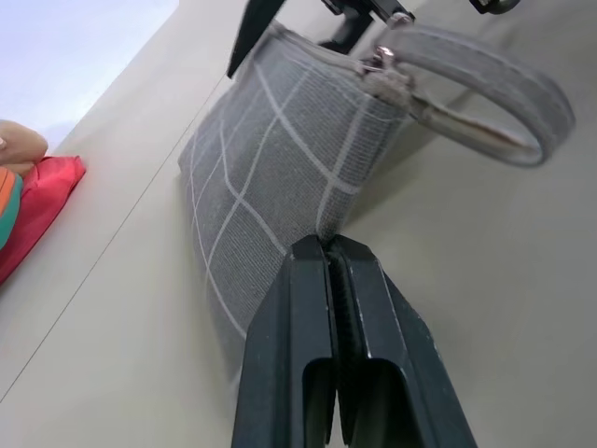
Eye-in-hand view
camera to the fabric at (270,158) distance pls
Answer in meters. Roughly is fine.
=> 0.12 meters
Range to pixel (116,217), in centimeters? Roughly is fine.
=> 31 centimeters
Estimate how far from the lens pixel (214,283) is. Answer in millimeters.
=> 140 millimeters
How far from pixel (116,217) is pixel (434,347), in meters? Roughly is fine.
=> 0.30 meters
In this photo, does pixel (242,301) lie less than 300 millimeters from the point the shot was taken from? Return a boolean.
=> true
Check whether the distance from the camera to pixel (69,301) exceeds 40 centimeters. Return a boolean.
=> false
